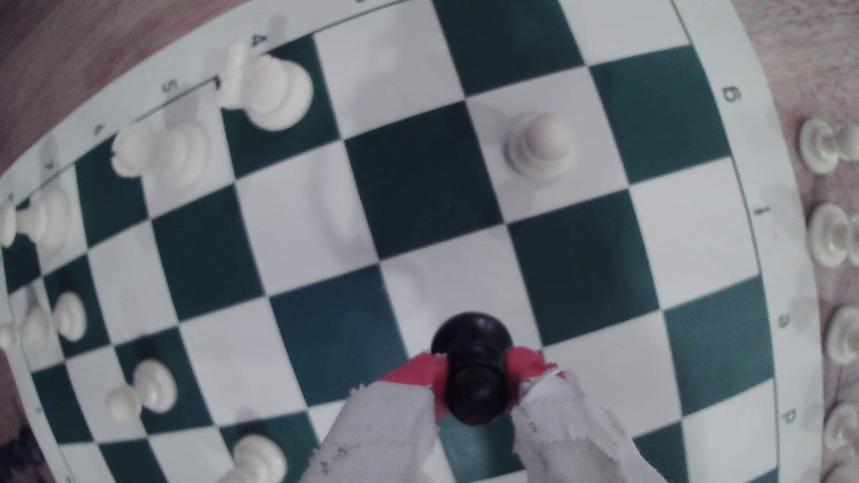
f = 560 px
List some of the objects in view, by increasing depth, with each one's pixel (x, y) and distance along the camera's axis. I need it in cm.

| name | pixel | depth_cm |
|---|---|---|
| white chess pawn | [542, 146] | 12.3 |
| white chess pawn | [832, 239] | 13.4 |
| white chess pawn | [821, 146] | 13.6 |
| white chess pawn | [274, 94] | 13.9 |
| white chess pawn | [178, 156] | 14.5 |
| green white chessboard | [611, 183] | 15.0 |
| white chess pawn | [45, 221] | 15.4 |
| white chess pawn | [153, 388] | 15.7 |
| white chess knight | [68, 317] | 16.0 |
| white chess pawn | [69, 318] | 16.0 |

